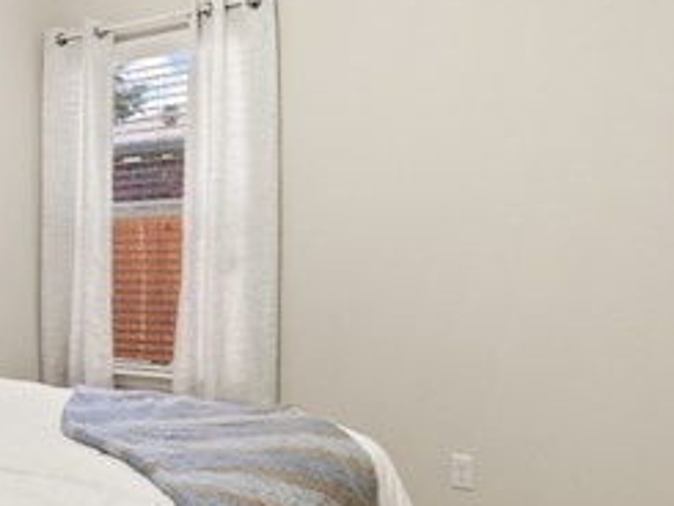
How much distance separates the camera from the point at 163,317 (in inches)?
154

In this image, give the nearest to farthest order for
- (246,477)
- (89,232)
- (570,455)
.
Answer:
(246,477), (570,455), (89,232)

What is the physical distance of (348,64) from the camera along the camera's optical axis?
11.3ft

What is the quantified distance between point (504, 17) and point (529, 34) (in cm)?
11

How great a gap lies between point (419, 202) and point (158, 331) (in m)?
1.36

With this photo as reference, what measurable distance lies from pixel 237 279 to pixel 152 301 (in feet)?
1.89

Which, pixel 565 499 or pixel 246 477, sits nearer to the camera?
pixel 246 477

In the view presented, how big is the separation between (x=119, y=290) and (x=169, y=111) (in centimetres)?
87

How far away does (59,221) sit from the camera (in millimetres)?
3925

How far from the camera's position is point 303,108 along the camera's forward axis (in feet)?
11.6

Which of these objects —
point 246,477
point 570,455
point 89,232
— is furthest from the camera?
point 89,232

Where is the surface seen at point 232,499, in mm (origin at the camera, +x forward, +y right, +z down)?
(1531, -188, 432)

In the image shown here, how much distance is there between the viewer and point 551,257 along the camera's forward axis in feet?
10.2

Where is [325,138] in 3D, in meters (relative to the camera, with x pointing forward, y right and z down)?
(3.49, -0.06, -0.45)

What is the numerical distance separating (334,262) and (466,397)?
690mm

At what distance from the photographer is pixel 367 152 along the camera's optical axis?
3416 millimetres

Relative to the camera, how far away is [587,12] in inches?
121

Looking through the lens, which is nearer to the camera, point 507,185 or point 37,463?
point 37,463

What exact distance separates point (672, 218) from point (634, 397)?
1.86 feet

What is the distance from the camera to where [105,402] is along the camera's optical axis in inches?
90.0

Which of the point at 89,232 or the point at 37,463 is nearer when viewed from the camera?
the point at 37,463

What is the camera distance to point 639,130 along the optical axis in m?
3.01

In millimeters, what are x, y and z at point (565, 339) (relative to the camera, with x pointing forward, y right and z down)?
(3105, 710, 281)
